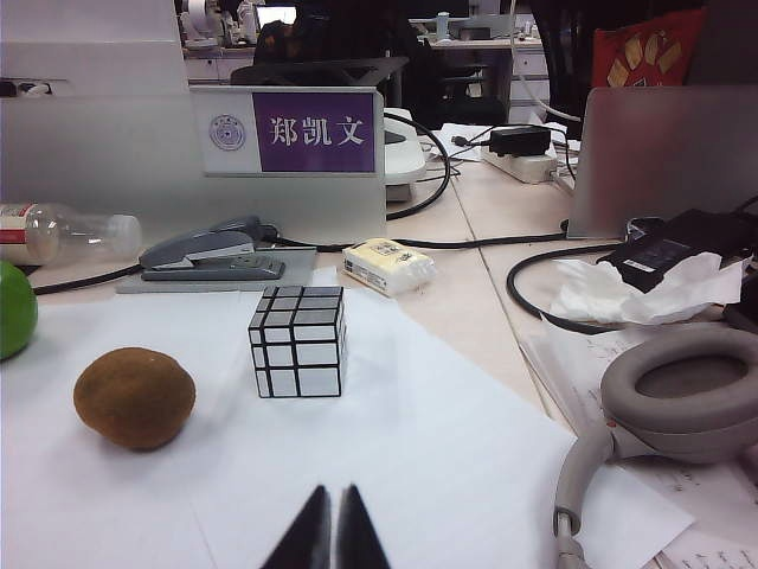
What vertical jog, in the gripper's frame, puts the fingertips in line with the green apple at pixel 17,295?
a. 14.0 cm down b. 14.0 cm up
a
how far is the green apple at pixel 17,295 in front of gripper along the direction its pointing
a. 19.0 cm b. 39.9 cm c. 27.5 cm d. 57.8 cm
c
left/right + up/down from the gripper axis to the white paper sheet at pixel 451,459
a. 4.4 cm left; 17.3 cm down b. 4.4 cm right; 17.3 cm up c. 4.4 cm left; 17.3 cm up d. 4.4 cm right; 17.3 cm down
d
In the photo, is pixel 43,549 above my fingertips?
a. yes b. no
b
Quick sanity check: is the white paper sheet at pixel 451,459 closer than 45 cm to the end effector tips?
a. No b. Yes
b
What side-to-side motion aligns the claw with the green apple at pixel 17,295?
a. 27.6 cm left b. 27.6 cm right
a
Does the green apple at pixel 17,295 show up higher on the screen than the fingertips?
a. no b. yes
b
